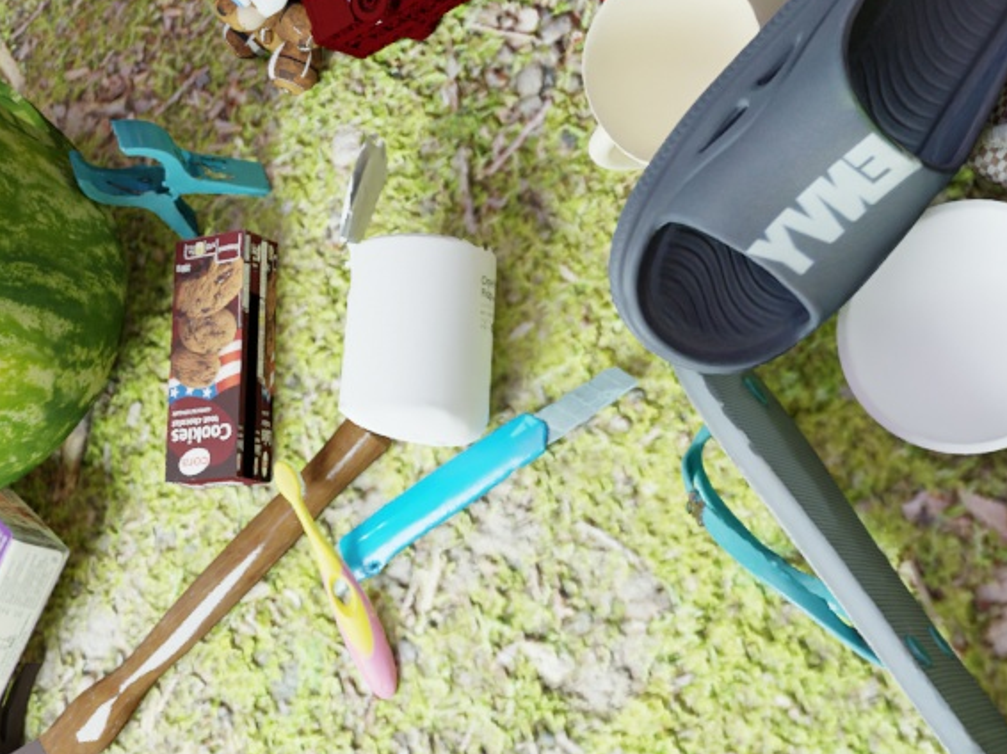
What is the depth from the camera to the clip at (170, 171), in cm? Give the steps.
Edge pixels: (70, 152), (270, 191)
Real span parallel to the image plane ≈ 11.5 cm
Apparent span = √((270 − 70)² + (191 − 152)²) = 204 px
Focal length ≈ 1630 px
Distance = focal length × real span / apparent span = 1630 × 11.5 / 204 = 91.9 cm
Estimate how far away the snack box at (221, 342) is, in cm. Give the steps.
Edge pixels: (224, 232), (218, 483)
Real span parallel to the image plane ≈ 14.4 cm
Apparent span = √((224 − 218)² + (483 − 232)²) = 251 px
Distance = focal length × real span / apparent span = 1630 × 14.4 / 251 = 93.5 cm
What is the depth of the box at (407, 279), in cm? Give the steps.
Edge pixels: (376, 139), (376, 434)
Real span parallel to the image plane ≈ 15.3 cm
Apparent span = 434 − 139 = 295 px
Distance = focal length × real span / apparent span = 1630 × 15.3 / 295 = 84.5 cm
